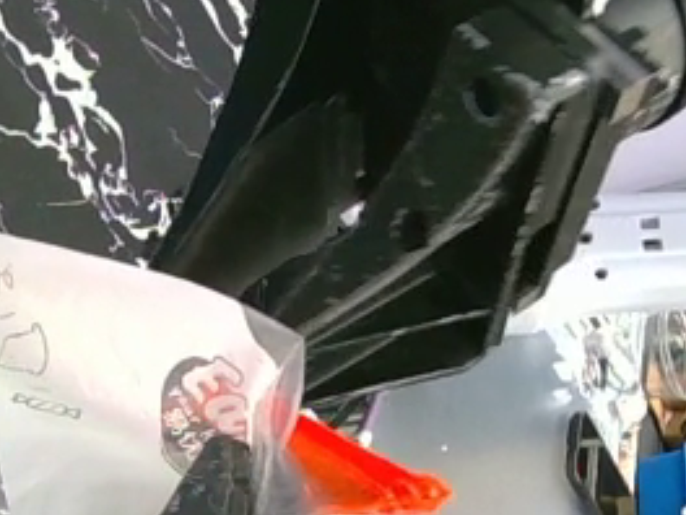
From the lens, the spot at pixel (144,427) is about 15.1cm away.
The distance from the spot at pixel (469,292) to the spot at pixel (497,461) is 56.8cm.
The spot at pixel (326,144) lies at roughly 23.6cm from the camera.
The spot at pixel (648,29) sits 22.9cm from the camera.
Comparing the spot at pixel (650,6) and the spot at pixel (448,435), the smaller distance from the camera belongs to the spot at pixel (650,6).
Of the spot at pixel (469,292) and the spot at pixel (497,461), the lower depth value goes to the spot at pixel (469,292).
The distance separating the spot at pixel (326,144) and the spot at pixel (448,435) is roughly 51.8cm.
